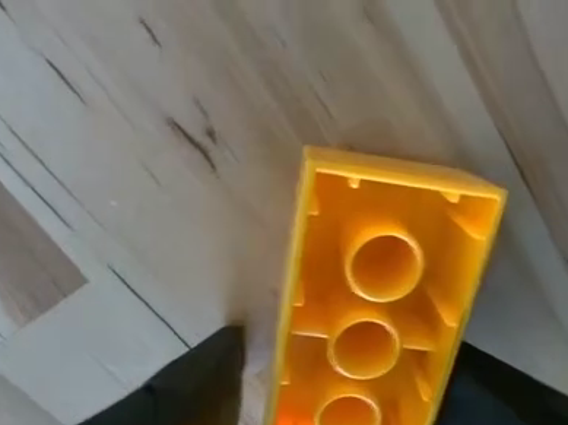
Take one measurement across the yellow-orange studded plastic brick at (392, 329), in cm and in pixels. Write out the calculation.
True span ≈ 3.2 cm
Opposite edges: (280, 312), (460, 340)
Apparent span = √((460 − 280)² + (340 − 312)²) = 182 px
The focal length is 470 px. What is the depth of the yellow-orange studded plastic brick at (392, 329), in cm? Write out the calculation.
Depth = focal length × true span ÷ apparent span = 470 × 3.2 ÷ 182 = 8.3 cm
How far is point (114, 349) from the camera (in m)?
0.111
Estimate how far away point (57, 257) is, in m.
0.103
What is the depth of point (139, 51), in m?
0.088
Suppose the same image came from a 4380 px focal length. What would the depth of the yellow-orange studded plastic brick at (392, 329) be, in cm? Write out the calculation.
Depth = focal length × true span ÷ apparent span = 4380 × 3.2 ÷ 182 = 77.0 cm
